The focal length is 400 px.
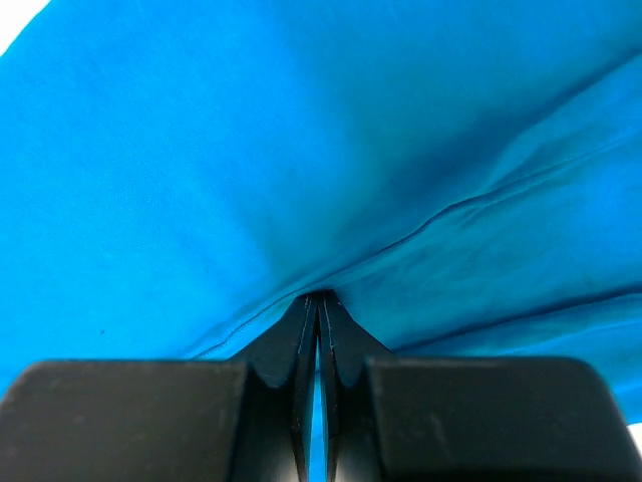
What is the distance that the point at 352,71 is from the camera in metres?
0.11

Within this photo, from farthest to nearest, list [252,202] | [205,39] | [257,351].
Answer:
1. [252,202]
2. [205,39]
3. [257,351]

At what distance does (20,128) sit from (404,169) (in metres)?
0.12

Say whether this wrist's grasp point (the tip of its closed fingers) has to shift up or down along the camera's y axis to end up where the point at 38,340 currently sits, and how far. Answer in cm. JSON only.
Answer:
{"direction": "down", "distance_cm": 2.1}

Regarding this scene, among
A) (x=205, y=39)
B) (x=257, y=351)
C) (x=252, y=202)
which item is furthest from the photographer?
(x=252, y=202)

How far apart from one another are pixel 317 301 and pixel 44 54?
0.11 metres

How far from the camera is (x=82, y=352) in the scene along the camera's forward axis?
0.17 m

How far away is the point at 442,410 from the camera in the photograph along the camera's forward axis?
3.1cm

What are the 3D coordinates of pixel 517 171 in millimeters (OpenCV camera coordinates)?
(63, -21, 123)

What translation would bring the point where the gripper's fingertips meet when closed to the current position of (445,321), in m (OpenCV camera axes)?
(0.049, 0.011, 0.001)

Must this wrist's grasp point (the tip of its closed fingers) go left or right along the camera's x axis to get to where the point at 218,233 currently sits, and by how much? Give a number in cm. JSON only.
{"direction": "left", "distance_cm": 3.4}

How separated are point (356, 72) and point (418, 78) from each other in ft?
0.06

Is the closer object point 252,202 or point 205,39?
point 205,39

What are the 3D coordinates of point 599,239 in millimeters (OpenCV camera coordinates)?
(95, 0, 132)

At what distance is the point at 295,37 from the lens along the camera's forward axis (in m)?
0.10

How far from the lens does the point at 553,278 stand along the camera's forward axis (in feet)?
0.46

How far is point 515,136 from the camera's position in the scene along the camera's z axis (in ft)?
0.39

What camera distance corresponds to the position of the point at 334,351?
0.08 metres

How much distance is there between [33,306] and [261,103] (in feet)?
0.40

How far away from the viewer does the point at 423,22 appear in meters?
0.10

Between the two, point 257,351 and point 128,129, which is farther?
point 128,129

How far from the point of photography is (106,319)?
15.9 centimetres

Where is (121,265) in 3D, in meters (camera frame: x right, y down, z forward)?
(-0.073, 0.010, 0.146)

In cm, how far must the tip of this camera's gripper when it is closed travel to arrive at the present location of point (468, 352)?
6.3

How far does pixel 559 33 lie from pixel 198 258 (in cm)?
12.9

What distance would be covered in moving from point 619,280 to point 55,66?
0.20 metres

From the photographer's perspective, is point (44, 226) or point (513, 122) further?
point (44, 226)
